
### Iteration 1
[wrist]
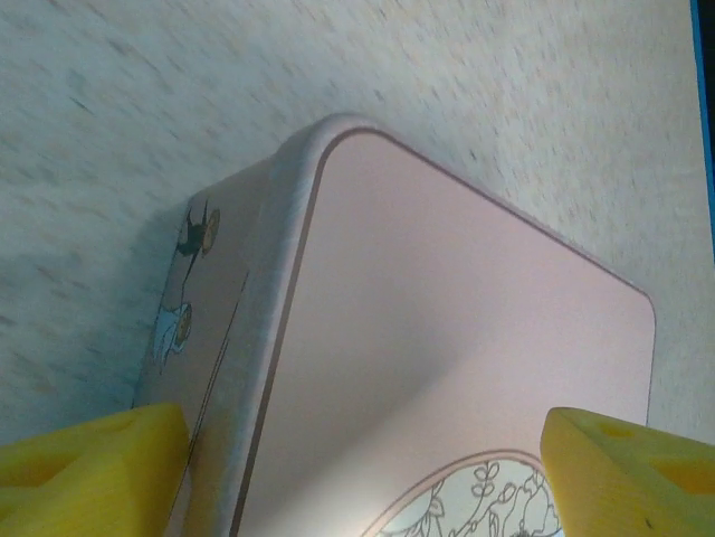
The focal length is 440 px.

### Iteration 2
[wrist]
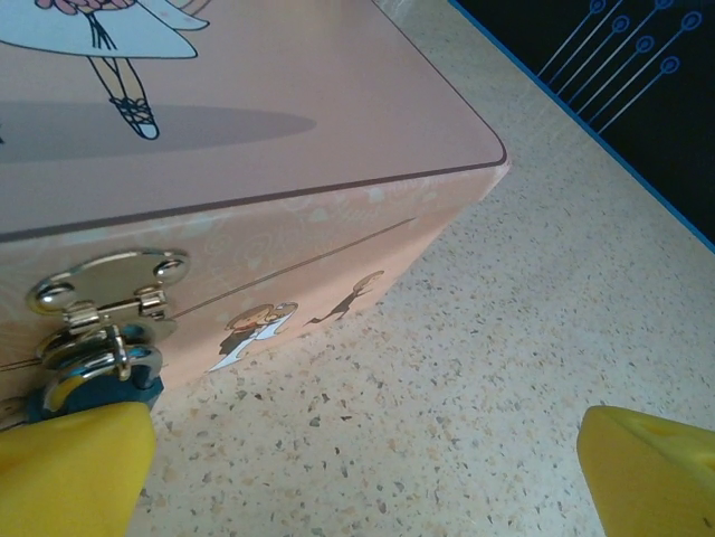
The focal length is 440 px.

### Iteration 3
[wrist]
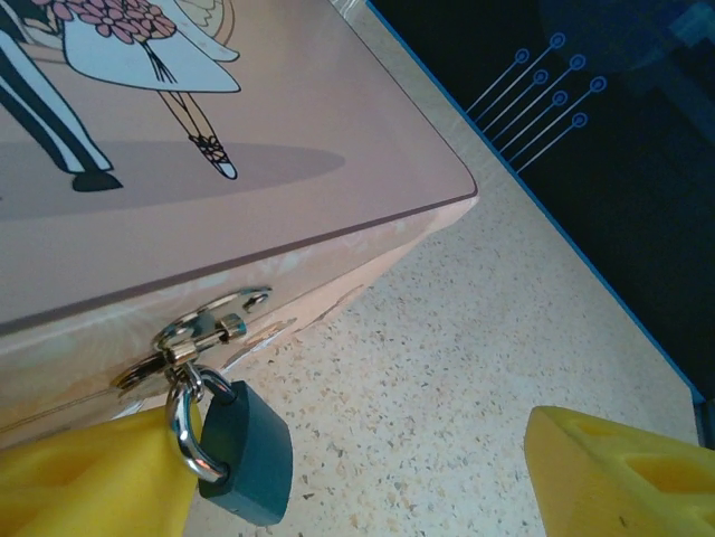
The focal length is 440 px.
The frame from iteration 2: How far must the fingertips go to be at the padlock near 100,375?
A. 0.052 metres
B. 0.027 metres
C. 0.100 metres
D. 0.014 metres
A. 0.052 metres
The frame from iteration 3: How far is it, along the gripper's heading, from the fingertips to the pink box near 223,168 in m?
0.011 metres
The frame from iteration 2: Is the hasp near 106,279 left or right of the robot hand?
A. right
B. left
B. left
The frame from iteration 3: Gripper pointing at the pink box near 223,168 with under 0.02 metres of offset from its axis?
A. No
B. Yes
A. No
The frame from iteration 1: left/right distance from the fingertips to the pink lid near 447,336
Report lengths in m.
0.020 metres right
